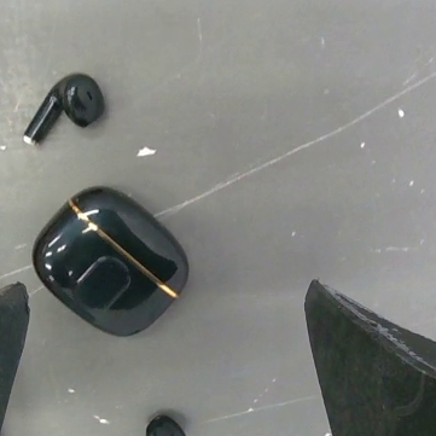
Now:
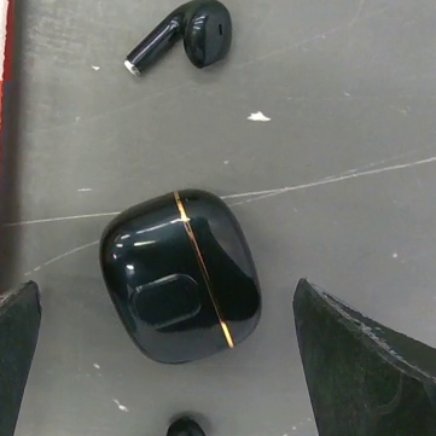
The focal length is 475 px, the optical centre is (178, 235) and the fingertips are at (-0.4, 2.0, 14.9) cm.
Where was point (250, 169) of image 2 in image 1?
[151, 194]
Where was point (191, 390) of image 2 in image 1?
[159, 389]
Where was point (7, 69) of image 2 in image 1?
out of view
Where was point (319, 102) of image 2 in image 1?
[191, 127]
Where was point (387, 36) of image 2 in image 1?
[230, 63]
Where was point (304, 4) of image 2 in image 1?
[155, 56]
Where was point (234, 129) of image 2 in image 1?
[129, 166]
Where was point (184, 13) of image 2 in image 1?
[58, 89]
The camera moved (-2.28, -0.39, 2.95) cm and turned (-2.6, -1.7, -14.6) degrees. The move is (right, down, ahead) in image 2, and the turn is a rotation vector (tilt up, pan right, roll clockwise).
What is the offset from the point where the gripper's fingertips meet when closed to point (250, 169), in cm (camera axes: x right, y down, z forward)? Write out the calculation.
Same point in image 1: (151, 194)
Lens distortion: small
Without the rotation = (151, 194) rotated by (2.6, 1.7, 14.6) degrees = (179, 169)
Parallax in x = 179 − 250 = -71 px
Pixels from centre = 179 − 178 = 1 px
Depth = (focal length × move right − pixels from centre × move ahead) ÷ parallax = (475 × (-2.28) − 1 × 2.95) ÷ (-71) = (-1083 − 2.95) ÷ (-71) = -1085.95 ÷ (-71) = 15.3 cm
Right of the camera = (x − centre x) × depth ÷ focal length = (250 − 178) × 15.3 ÷ 475 = 2.3 cm
Down from the camera = (y − centre y) × depth ÷ focal length = (169 − 235) × 15.3 ÷ 475 = -2.1 cm
From the fingertips = (right, down, depth) − fingertips = (2.3, -2.1, 15.3) − (-0.4, 2.0, 14.9) = (2.7, -4.1, 0.4) cm
Between the fingers? no
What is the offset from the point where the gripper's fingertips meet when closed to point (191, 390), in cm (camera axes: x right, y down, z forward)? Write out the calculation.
Same point in image 1: (159, 389)
Lens distortion: small
Without the rotation = (159, 389) rotated by (2.6, 1.7, 14.6) degrees = (138, 358)
Parallax in x = 138 − 191 = -53 px
Pixels from centre = 138 − 178 = -40 px
Depth = (focal length × move right − pixels from centre × move ahead) ÷ parallax = (475 × (-2.28) − (-40) × 2.95) ÷ (-53) = (-1083 − (-118)) ÷ (-53) = -965 ÷ (-53) = 18.2 cm
Right of the camera = (x − centre x) × depth ÷ focal length = (191 − 178) × 18.2 ÷ 475 = 0.5 cm
Down from the camera = (y − centre y) × depth ÷ focal length = (390 − 235) × 18.2 ÷ 475 = 5.9 cm
From the fingertips = (right, down, depth) − fingertips = (0.5, 5.9, 18.2) − (-0.4, 2.0, 14.9) = (0.9, 3.9, 3.3) cm
Between the fingers? no
